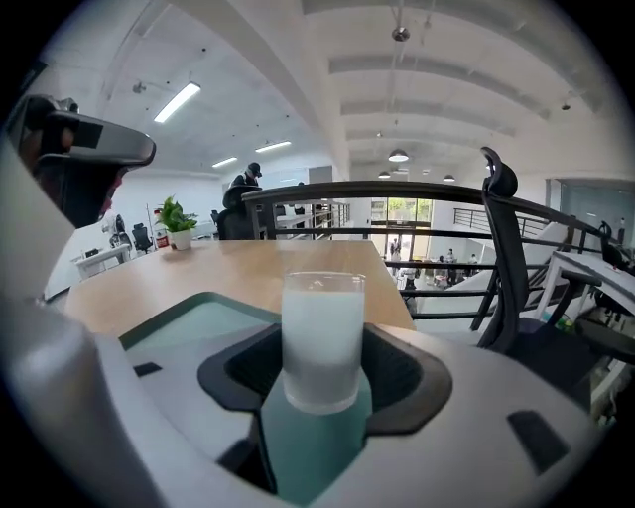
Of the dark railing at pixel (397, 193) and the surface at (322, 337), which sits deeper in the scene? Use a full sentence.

Comparing the dark railing at pixel (397, 193) with the surface at (322, 337), the object at greater depth is the dark railing at pixel (397, 193).

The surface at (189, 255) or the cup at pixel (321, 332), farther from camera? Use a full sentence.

Looking at the surface at (189, 255) and the cup at pixel (321, 332), the one further back is the surface at (189, 255).

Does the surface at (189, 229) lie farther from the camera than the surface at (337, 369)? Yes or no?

Yes

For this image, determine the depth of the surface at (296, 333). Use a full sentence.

The distance between the camera and the surface at (296, 333) comes out to 9.3 centimeters.

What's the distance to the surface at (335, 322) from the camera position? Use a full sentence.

The distance from the camera to the surface at (335, 322) is 9.1 centimeters.

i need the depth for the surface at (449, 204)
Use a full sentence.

The distance from the camera to the surface at (449, 204) is 639.3 centimeters.

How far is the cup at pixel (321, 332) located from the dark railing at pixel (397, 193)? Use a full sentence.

Taking depth into account, the cup at pixel (321, 332) and the dark railing at pixel (397, 193) are 73.0 centimeters apart.

